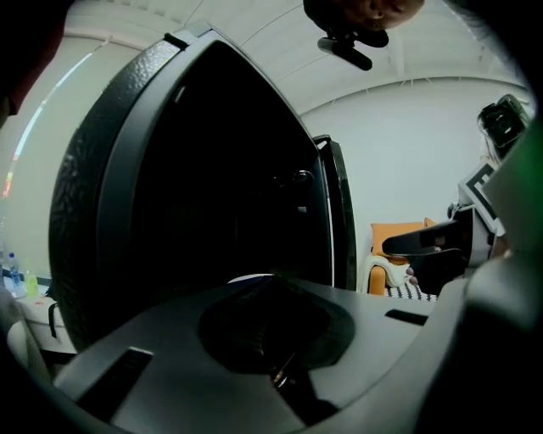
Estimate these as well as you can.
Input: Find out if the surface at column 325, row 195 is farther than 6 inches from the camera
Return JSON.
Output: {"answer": true}
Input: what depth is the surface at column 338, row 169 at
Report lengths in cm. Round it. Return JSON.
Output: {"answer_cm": 27}
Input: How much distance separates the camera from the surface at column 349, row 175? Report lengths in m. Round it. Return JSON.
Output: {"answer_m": 1.37}
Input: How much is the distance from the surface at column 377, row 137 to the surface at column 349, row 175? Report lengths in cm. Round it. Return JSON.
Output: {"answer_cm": 63}
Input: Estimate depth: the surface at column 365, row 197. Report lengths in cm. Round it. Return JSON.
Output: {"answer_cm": 125}
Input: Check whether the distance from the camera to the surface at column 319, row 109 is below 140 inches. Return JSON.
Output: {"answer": true}
